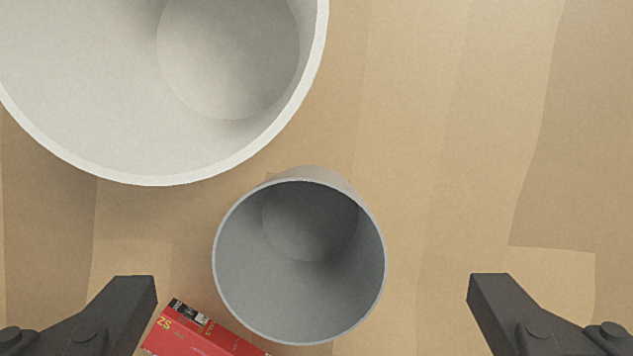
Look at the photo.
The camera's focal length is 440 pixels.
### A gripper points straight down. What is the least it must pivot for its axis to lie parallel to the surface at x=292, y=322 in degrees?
3

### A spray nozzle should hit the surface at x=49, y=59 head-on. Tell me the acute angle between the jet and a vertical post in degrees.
85

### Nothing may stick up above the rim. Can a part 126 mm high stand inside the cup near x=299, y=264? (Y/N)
N

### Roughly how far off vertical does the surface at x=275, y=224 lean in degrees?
90

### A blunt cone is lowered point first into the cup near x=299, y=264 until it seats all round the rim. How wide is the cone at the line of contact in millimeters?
56

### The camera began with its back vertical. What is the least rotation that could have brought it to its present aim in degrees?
80

